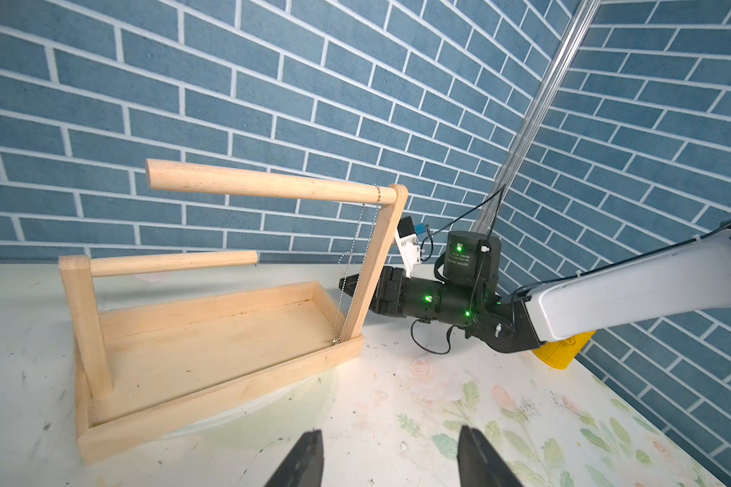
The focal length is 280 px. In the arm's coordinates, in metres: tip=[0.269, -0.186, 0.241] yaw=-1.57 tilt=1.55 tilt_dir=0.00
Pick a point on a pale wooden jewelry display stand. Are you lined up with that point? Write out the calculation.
Pale wooden jewelry display stand: pixel (213, 343)
Going straight down, the gripper lands: below the image
Gap right in the image ~ -0.164 m
Gap up in the image ~ 0.227 m
Image right, in the arm's axes = (cos(yaw), sin(yaw)) = (cos(-1.57), sin(-1.57)) = (0.001, -1.000)
Image up, in the arm's axes = (-sin(yaw), cos(yaw)) = (1.000, 0.001)
Move = gap right * image right + gap up * image up = -0.164 * (0.001, -1.000) + 0.227 * (1.000, 0.001) = (0.227, 0.164) m
New position = tip + move = (0.269, -0.186) + (0.227, 0.164) = (0.496, -0.022) m
Distance to move = sqrt(0.227**2 + 0.164**2) = 0.280 m
Lined up (within 0.02 m)? 0.280 >= 0.02, so no
